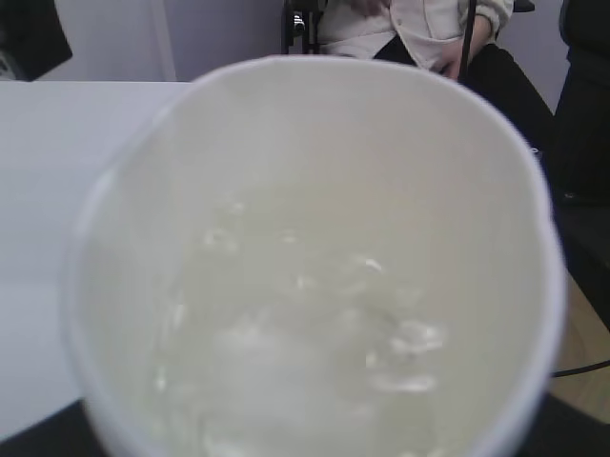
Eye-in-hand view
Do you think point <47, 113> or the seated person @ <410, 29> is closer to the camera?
Point <47, 113>, I think.

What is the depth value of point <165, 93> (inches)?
The depth is 24.5 inches.

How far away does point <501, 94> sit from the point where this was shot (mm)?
Approximately 1248 millimetres.

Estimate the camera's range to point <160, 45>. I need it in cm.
Looks like 127.5 centimetres.

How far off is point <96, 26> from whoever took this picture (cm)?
Estimated at 104.1 centimetres.

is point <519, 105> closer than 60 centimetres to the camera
No.

